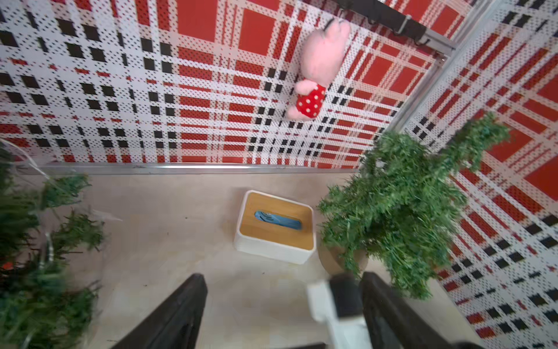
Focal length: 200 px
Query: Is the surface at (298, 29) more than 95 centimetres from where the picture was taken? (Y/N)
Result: N.
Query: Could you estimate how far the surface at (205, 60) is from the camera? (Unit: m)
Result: Around 0.422 metres.
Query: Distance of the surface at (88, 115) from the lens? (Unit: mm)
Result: Around 426 millimetres.
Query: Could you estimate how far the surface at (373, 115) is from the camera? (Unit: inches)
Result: Around 27.0 inches.
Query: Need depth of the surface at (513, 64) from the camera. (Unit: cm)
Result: Around 47.7 centimetres.
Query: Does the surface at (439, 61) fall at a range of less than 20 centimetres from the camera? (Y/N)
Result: N.
